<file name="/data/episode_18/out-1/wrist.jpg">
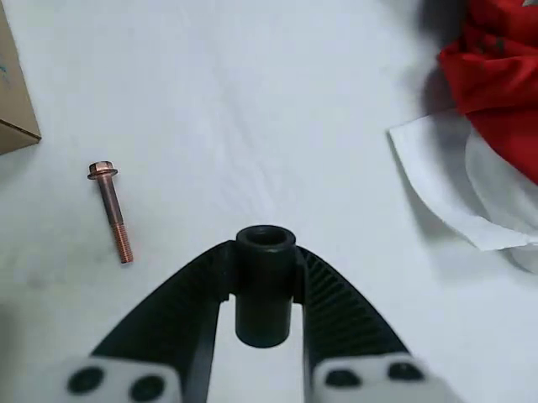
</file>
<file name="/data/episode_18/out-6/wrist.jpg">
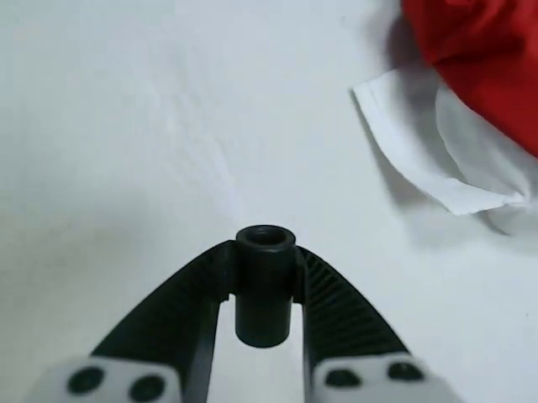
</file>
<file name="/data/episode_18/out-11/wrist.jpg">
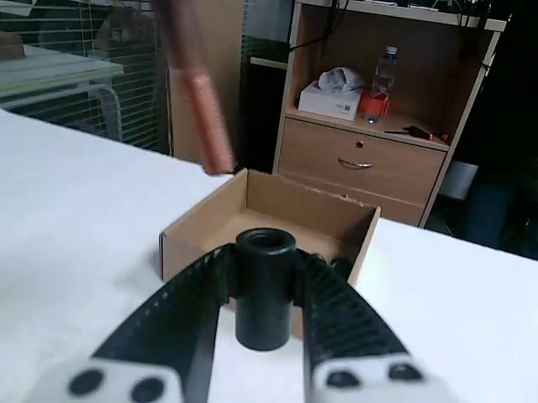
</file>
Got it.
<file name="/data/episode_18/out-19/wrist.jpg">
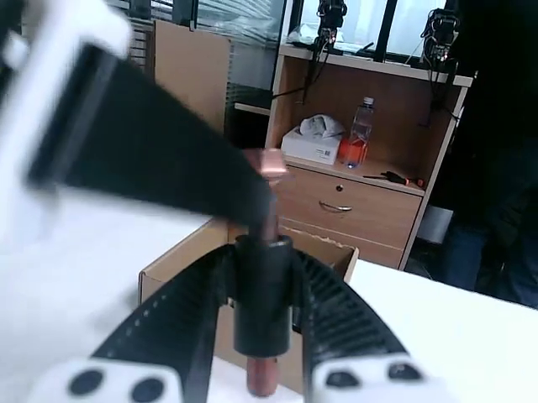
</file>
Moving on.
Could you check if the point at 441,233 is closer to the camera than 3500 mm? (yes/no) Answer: Yes
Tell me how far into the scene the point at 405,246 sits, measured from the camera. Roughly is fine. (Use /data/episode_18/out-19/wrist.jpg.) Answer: Roughly 1195 mm.
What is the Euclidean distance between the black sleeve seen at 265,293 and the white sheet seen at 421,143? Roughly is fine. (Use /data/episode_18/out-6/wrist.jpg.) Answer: Just about 187 mm.
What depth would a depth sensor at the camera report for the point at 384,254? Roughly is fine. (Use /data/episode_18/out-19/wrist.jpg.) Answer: About 1226 mm.
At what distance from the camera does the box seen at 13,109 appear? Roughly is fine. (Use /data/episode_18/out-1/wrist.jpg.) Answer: 260 mm.
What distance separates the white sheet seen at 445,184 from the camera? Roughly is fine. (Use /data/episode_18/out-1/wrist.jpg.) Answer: Looks like 284 mm.
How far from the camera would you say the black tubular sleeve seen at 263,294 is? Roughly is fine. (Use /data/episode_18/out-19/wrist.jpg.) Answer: Looks like 125 mm.
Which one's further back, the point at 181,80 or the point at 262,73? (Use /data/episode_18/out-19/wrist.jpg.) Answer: the point at 262,73
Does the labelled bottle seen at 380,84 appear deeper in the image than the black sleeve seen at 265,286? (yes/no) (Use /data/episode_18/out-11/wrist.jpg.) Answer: Yes
